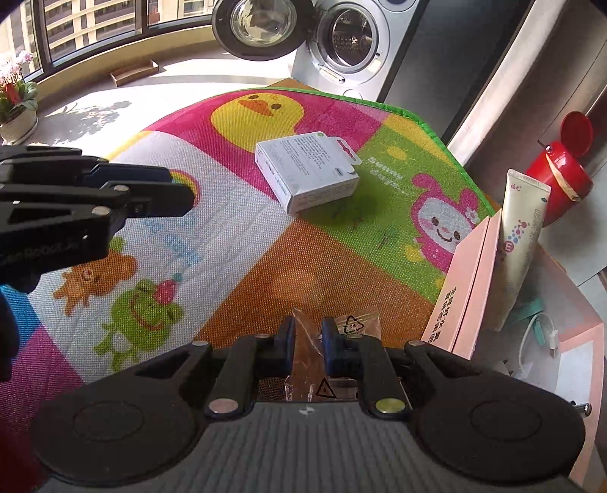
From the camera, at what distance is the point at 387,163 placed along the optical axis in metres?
0.293

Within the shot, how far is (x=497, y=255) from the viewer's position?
0.625 feet

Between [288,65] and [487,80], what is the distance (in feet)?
3.672

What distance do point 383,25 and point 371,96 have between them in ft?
1.161

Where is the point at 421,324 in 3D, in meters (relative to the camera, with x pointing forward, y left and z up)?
(0.204, -0.089, -0.054)

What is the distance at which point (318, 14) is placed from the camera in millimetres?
1035

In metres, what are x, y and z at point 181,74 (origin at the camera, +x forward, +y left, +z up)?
(1.303, 0.748, 1.081)

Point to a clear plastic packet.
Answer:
(311,352)

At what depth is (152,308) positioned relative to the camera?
0.548 ft

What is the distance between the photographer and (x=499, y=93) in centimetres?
70.3

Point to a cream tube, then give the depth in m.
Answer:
(520, 242), 0.179 m

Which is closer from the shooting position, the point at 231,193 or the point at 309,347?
the point at 309,347

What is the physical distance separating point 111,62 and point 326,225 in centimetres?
195.1

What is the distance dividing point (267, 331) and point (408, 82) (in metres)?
1.193

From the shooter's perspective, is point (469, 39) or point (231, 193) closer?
point (231, 193)

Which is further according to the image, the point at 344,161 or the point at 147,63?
the point at 147,63

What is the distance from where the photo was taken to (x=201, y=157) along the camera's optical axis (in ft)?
0.779

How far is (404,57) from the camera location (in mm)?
902

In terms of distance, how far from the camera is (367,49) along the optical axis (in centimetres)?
104.8
